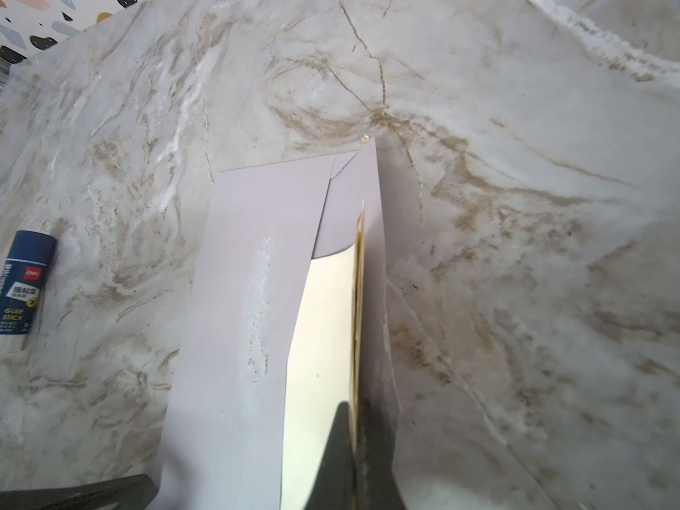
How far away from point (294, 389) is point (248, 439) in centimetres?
3.5

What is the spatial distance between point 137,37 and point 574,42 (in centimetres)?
40.4

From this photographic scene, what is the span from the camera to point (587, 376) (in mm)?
98

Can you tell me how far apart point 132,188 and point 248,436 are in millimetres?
216

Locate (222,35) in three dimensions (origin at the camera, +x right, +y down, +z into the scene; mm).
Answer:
(-100, -177, 250)

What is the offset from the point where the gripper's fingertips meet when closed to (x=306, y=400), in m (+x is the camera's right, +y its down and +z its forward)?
(-0.019, 0.017, 0.046)

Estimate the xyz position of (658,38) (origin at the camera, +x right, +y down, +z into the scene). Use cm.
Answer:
(13.2, -8.4, 11.1)

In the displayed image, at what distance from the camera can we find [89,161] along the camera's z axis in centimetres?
29.7

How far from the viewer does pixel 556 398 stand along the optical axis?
0.329 feet

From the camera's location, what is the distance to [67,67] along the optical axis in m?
0.388

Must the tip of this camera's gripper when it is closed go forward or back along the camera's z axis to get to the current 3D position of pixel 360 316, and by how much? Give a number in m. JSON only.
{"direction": "forward", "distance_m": 0.044}

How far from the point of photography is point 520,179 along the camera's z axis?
0.399ft

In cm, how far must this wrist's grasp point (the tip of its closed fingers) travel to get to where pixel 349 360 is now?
4.1

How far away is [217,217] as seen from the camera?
19.8cm

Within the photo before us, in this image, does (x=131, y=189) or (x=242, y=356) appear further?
(x=131, y=189)

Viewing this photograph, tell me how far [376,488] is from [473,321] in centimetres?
7.7

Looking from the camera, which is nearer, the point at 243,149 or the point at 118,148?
the point at 243,149

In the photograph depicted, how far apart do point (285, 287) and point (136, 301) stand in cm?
12.8

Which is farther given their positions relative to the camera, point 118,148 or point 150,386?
point 118,148

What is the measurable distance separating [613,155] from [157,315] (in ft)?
0.858

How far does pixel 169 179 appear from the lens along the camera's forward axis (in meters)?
0.232

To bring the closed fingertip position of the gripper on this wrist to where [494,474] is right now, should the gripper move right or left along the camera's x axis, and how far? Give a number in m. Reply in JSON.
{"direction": "right", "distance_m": 0.053}

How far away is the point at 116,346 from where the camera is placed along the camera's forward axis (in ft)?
0.695

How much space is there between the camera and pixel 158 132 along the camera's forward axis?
0.838 ft

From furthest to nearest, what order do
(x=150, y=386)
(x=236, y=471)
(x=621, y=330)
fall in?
1. (x=150, y=386)
2. (x=236, y=471)
3. (x=621, y=330)

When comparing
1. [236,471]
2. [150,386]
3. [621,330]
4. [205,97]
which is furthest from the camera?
[205,97]

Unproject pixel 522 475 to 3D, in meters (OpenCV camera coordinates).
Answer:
(0.065, 0.074, 0.100)
